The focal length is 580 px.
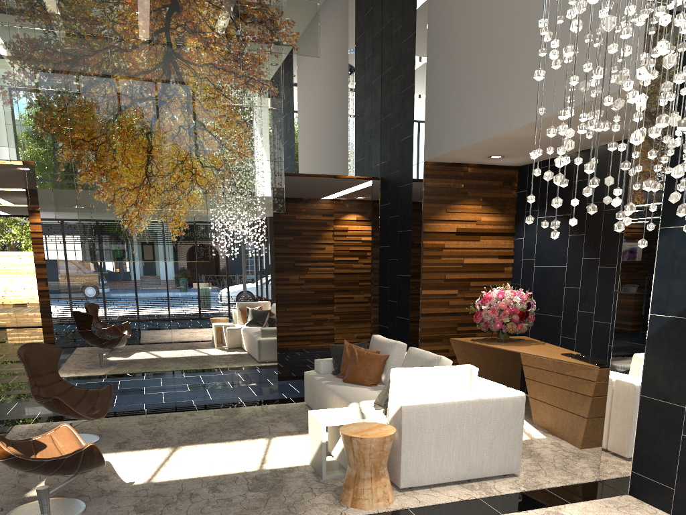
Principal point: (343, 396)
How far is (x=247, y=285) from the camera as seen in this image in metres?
7.79

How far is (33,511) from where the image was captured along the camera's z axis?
3.90m

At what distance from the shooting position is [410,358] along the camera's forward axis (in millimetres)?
5421

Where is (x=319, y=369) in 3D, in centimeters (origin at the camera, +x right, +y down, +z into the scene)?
(-27, -30, 648)

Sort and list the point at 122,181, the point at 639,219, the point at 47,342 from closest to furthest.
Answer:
the point at 639,219 < the point at 122,181 < the point at 47,342

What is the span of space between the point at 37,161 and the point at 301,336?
232 inches

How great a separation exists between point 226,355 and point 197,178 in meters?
2.37

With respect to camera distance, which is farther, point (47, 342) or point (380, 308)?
point (47, 342)

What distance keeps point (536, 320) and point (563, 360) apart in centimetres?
175

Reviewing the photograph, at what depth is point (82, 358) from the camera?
7.33m

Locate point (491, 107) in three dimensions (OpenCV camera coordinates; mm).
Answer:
(1395, -2713, 5432)

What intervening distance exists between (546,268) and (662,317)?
3.19m

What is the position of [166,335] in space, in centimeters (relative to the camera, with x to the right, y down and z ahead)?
(-232, -80, 760)

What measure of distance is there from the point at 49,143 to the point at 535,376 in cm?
552

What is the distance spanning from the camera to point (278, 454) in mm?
5056

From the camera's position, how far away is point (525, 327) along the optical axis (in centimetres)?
658

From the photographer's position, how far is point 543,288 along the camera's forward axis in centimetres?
689

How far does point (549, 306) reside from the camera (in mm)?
6826

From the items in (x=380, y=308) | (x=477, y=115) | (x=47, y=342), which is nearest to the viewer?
(x=477, y=115)

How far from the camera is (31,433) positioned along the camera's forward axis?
5714mm

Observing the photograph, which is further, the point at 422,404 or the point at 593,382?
the point at 593,382

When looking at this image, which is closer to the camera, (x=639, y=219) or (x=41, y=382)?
(x=639, y=219)

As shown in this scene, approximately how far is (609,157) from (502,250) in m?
1.79
